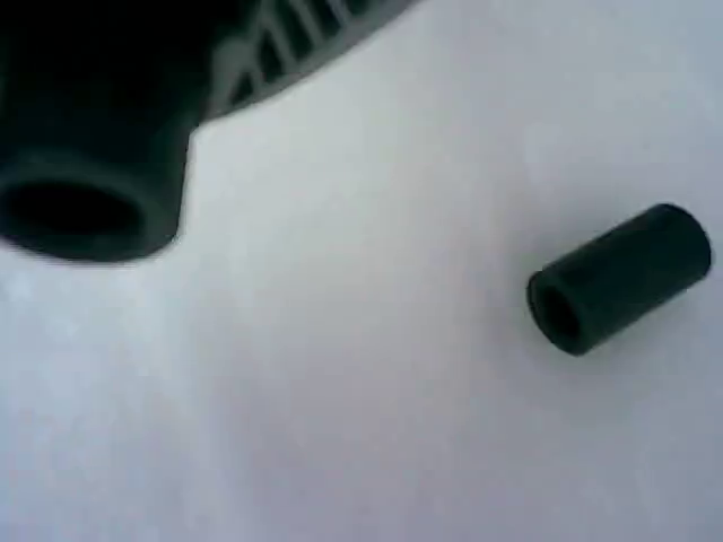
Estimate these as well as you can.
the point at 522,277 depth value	20.9 cm
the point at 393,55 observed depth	20.2 cm
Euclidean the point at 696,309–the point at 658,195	4.8 cm
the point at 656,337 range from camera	20.5 cm
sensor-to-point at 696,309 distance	20.1 cm
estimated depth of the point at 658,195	19.7 cm
